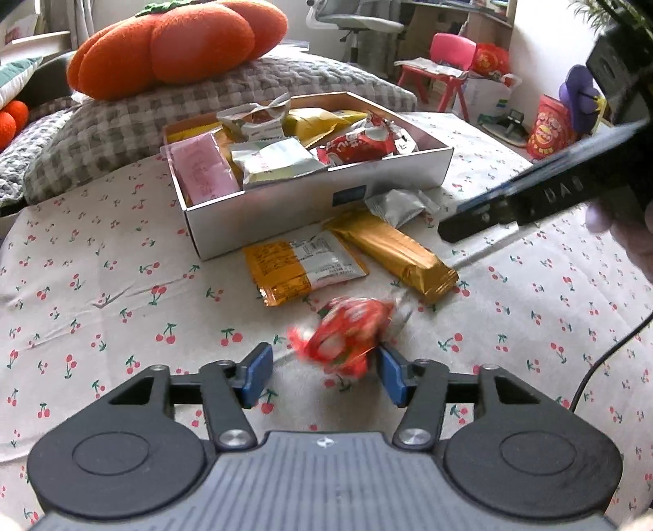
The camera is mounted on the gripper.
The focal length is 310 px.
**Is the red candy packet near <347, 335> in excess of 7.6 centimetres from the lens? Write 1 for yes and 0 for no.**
1

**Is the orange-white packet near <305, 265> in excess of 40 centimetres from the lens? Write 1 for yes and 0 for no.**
0

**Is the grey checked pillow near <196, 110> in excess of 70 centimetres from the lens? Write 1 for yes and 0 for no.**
0

